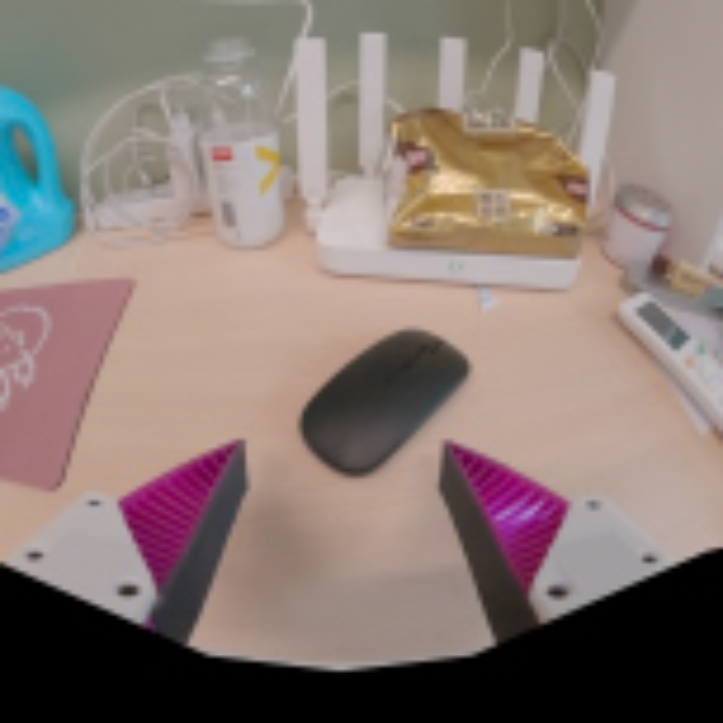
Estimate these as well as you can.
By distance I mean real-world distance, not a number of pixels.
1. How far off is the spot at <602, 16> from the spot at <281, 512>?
23.7 inches.
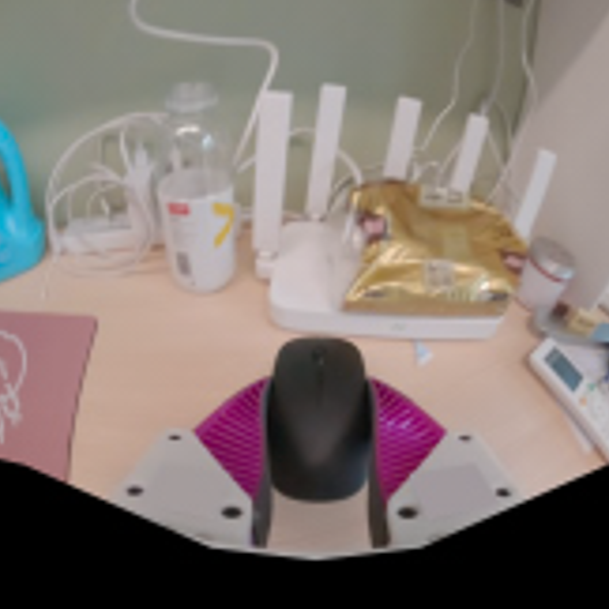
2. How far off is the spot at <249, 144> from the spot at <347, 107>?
4.7 inches.
